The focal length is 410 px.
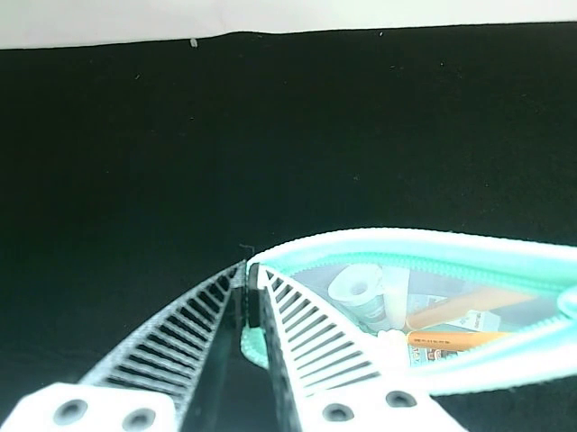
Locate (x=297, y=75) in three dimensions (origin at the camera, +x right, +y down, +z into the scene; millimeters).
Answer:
(5, -95, 270)

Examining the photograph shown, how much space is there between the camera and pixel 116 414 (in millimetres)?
71

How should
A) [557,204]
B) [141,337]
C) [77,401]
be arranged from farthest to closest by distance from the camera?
[557,204], [141,337], [77,401]

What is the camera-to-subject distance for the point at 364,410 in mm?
74

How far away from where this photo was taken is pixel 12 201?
0.27 m

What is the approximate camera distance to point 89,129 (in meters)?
0.28

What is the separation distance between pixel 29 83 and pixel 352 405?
0.30 metres

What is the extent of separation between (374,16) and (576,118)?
145mm

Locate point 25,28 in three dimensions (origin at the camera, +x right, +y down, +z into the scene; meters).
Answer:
(-0.182, -0.131, 0.281)

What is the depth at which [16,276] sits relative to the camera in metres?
0.27

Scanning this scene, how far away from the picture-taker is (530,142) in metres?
0.26

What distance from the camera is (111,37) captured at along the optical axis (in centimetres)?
27.7

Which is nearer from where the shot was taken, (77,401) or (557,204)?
(77,401)

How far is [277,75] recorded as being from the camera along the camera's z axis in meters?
0.27

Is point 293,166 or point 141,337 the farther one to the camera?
point 293,166

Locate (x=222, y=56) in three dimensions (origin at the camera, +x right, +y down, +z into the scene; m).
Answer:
(-0.045, -0.108, 0.273)

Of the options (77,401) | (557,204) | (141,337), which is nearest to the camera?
(77,401)

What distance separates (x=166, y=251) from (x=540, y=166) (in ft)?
0.81

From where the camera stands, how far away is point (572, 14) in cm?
26.4

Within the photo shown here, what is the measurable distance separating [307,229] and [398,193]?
6.3 centimetres

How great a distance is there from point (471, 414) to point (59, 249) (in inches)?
11.20

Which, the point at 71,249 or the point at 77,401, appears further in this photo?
the point at 71,249

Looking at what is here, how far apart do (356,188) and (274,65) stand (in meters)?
0.10
